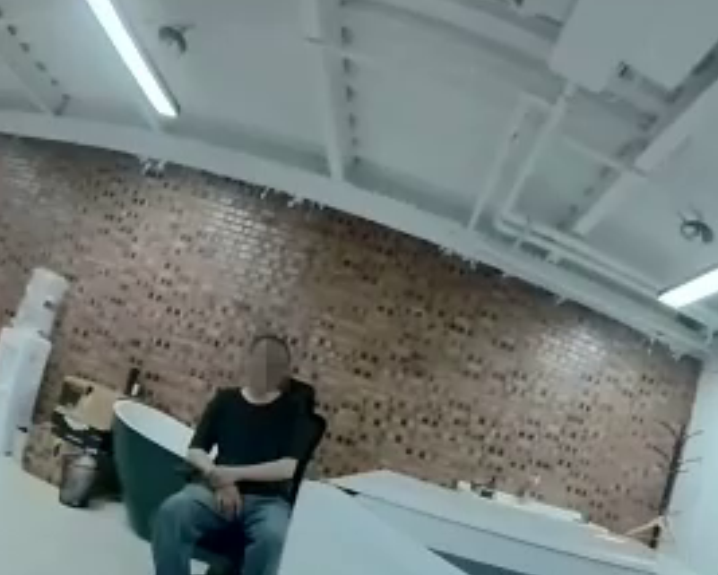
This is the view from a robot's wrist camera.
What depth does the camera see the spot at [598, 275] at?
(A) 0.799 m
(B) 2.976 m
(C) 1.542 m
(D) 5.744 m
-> B
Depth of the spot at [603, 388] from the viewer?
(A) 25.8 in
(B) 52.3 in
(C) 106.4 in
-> C
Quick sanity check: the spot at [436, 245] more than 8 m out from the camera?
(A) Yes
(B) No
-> B
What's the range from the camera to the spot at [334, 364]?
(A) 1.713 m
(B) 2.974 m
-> B
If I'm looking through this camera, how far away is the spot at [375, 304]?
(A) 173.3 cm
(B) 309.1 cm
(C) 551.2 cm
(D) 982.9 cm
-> B
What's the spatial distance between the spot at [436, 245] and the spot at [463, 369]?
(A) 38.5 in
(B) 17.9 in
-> A
